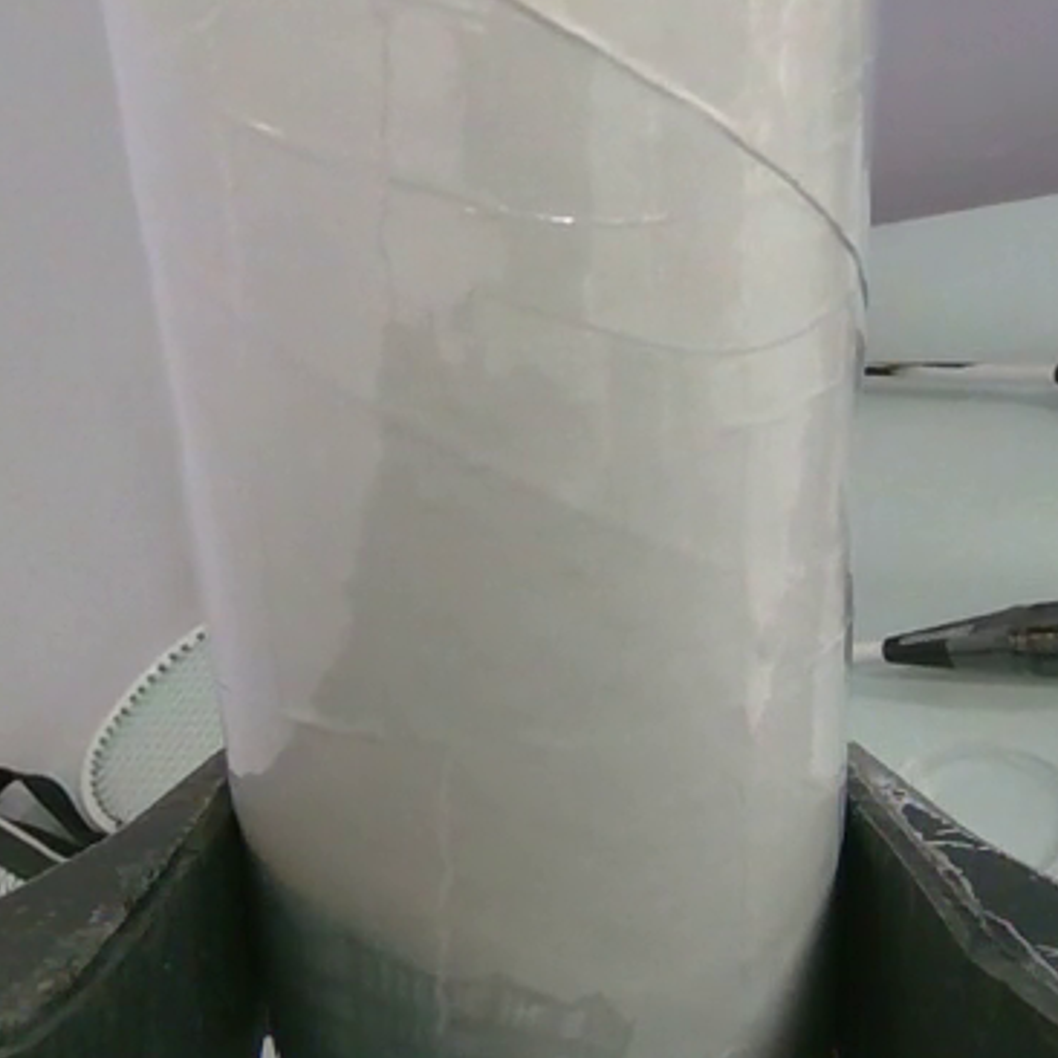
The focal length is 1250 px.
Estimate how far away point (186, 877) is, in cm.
9.9
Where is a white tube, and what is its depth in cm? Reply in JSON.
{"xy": [495, 128], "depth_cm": 7.5}
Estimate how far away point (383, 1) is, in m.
0.073
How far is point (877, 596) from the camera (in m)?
0.489
